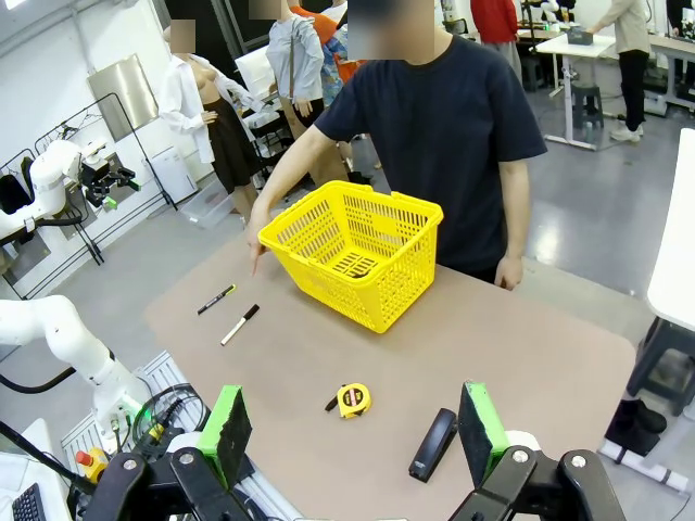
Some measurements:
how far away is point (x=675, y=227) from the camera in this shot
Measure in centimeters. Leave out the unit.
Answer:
78.8
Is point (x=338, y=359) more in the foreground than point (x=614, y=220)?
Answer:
yes
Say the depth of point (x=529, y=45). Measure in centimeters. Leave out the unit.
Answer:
368.3
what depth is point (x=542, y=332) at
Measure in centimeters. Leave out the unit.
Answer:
69.2
